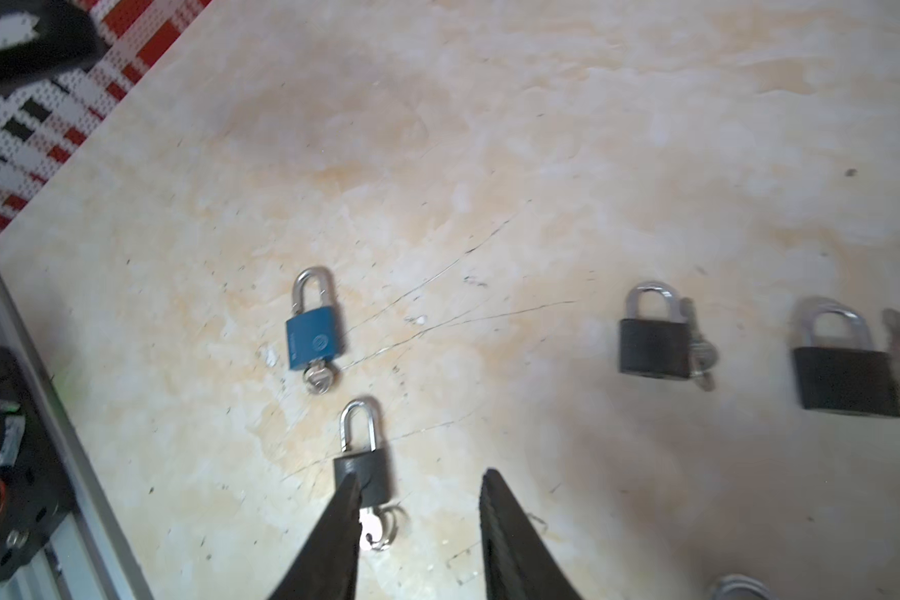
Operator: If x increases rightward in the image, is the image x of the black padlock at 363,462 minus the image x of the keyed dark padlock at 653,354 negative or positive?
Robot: negative
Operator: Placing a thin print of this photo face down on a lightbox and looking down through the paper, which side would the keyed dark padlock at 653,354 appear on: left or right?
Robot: left
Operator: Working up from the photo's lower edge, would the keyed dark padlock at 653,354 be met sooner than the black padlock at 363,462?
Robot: no
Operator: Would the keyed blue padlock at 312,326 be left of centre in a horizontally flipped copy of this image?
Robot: no
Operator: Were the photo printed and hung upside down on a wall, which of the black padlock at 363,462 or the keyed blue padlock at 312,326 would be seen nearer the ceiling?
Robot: the black padlock
